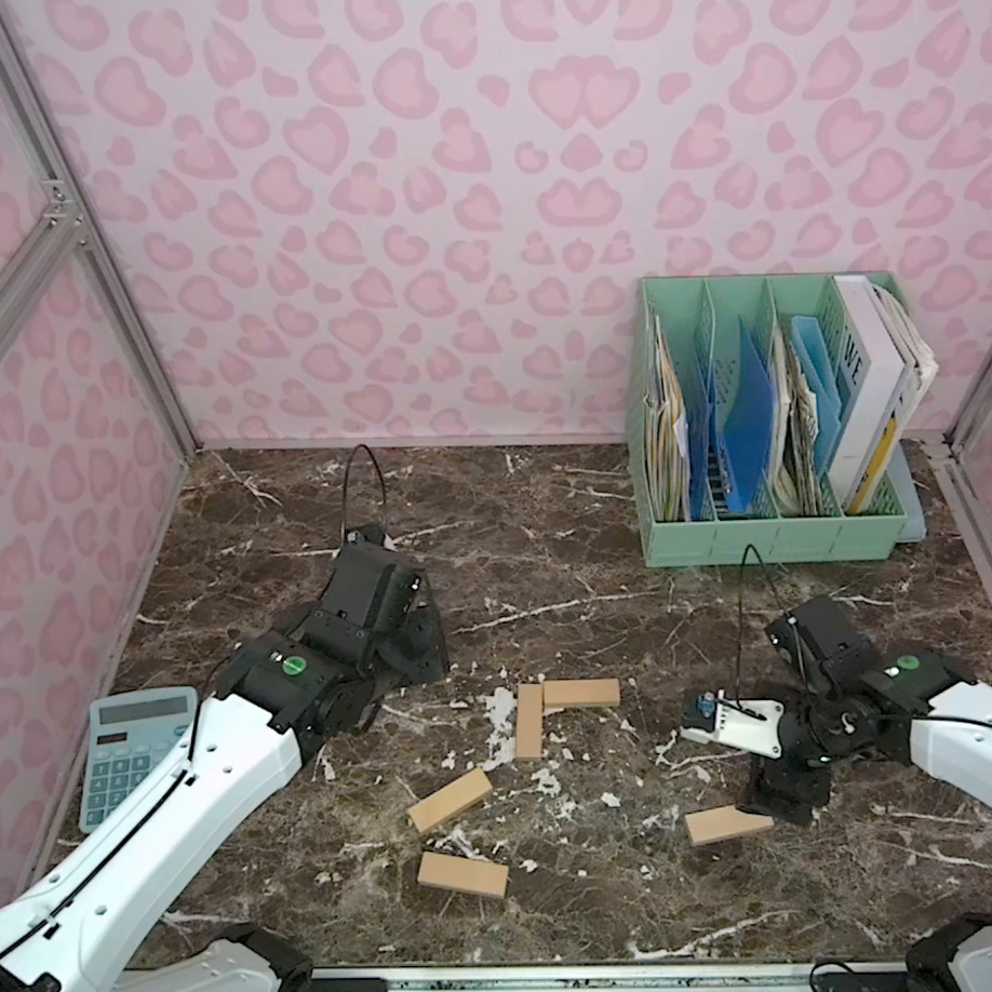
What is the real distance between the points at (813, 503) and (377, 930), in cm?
72.1
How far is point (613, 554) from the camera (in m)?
1.098
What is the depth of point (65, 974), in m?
0.399
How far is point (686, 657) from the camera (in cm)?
100.1
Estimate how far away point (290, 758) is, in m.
0.522
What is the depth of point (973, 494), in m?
1.234
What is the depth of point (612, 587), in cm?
106.7
